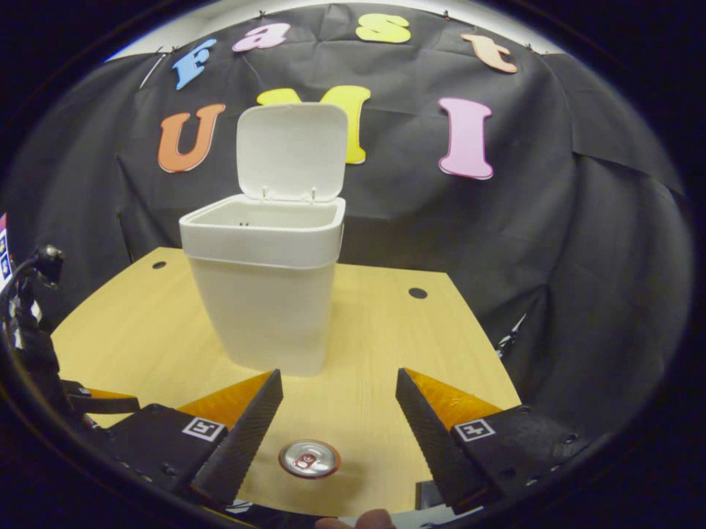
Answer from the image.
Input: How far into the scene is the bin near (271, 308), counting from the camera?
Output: Around 27.2 cm.
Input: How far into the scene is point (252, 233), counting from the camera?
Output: Around 21.7 cm.
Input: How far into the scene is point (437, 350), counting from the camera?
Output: Around 44.0 cm.
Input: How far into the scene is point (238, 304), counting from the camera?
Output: Around 26.8 cm.
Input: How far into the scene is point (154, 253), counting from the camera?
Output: Around 67.8 cm.
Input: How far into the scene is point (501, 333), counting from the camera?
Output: Around 79.5 cm.
